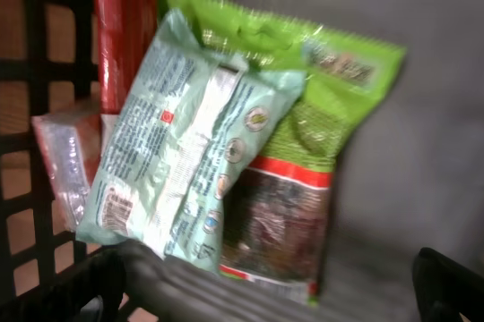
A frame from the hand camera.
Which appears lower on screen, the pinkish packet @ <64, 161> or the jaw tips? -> the jaw tips
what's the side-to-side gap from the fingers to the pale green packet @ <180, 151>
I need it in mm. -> 44 millimeters to the left
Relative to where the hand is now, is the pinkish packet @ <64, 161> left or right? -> left
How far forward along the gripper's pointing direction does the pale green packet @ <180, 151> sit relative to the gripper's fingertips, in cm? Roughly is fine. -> approx. 6 centimeters
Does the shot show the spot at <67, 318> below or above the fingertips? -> below
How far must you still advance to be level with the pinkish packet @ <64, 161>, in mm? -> approx. 64 millimeters
